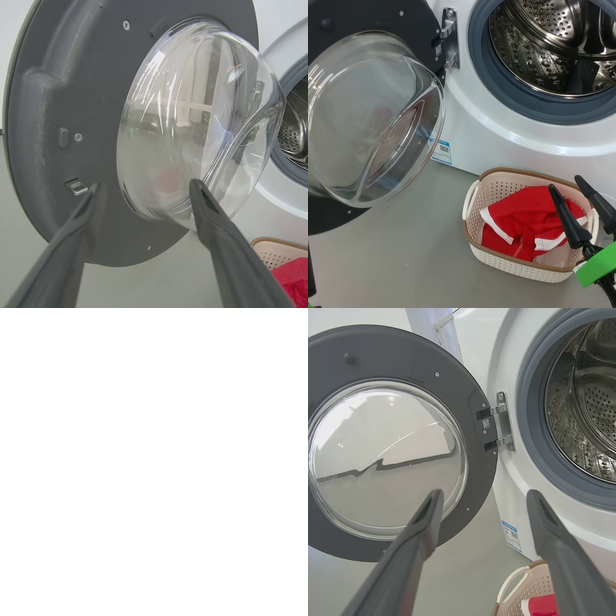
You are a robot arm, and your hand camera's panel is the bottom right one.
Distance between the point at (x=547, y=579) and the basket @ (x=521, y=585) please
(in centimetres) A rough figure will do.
7 centimeters
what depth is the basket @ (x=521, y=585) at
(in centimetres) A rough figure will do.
43 centimeters
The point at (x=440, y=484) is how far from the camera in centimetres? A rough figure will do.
43 centimeters
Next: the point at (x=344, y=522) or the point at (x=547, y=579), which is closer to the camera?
the point at (x=344, y=522)
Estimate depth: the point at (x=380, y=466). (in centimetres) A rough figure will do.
38 centimeters
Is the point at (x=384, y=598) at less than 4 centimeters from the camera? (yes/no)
no
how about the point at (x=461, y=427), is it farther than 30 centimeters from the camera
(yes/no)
yes
